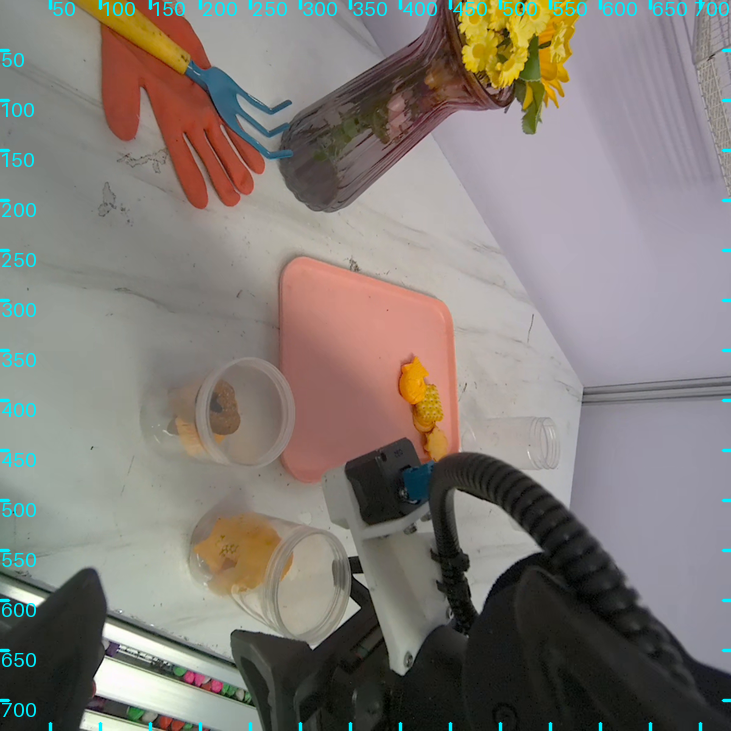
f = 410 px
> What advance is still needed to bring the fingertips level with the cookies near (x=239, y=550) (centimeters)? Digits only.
14.7
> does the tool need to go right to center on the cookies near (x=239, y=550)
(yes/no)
no
